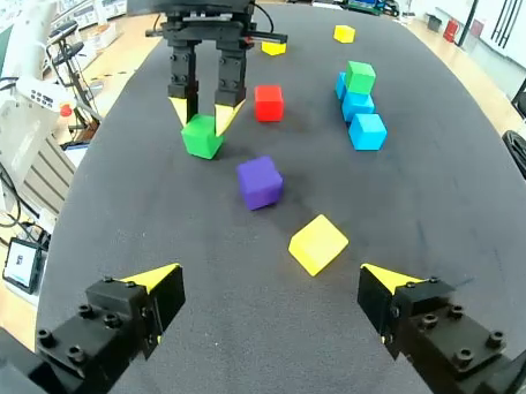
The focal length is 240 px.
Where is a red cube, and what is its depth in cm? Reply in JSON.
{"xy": [268, 96], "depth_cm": 25.6}
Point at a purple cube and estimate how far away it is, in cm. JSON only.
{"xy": [261, 180], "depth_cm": 19.2}
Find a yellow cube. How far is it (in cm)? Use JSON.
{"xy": [320, 242], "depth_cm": 16.5}
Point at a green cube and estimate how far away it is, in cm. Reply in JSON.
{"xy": [198, 133], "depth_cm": 21.9}
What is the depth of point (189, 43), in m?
0.181
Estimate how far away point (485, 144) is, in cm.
29.2
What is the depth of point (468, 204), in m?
0.225
